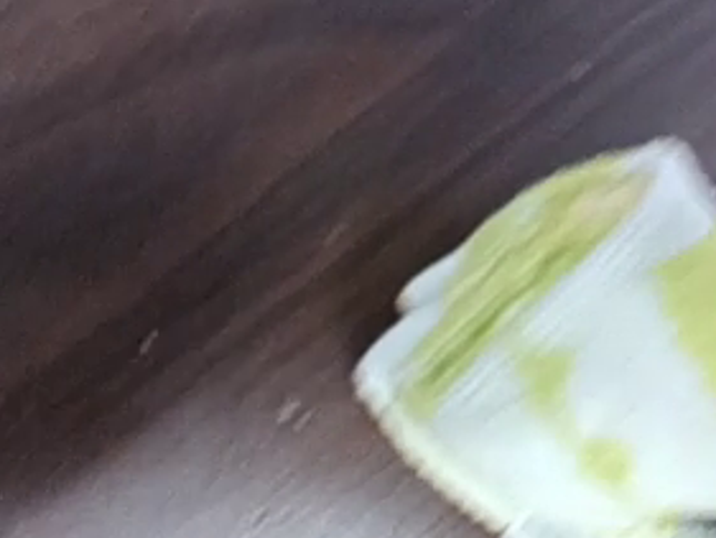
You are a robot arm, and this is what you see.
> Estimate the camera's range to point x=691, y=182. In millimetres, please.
That's 135 mm.
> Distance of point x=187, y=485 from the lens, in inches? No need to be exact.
Approximately 6 in.
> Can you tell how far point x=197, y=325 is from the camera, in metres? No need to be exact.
0.16 m, roughly.
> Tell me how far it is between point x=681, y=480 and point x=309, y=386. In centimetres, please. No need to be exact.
That's roughly 7 cm.
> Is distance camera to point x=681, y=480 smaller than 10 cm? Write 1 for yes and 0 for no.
0
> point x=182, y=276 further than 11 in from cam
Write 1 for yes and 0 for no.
0
